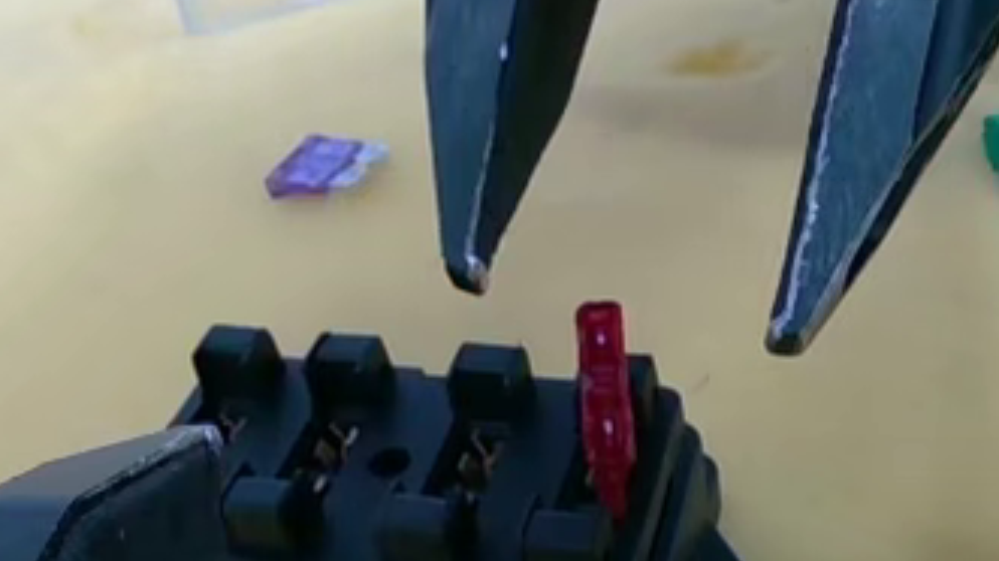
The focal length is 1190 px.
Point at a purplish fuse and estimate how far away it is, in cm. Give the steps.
Position in the image: (324, 167)
Opposite edges: (279, 165), (378, 165)
Apparent size = 378 - 279 = 99 px
True size: about 2.1 cm
Distance from the camera = focal length * true size / apparent size = 1190 * 2.1 / 99 = 25.2 cm
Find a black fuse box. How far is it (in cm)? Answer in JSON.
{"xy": [457, 556], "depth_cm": 12.5}
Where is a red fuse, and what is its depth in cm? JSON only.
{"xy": [605, 405], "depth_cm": 12.0}
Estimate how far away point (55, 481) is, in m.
0.08
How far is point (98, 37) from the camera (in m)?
0.31
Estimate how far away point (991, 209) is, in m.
0.20
